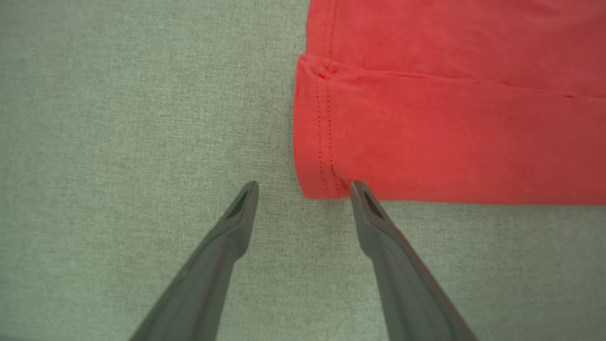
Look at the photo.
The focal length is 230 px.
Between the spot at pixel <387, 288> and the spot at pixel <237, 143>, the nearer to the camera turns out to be the spot at pixel <387, 288>.
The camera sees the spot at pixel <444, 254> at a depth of 0.12 m.
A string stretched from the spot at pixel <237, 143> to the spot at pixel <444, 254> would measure 0.13 m.
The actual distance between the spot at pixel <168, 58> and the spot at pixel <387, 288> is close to 0.16 m.
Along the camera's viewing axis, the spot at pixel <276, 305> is 0.12 m out.
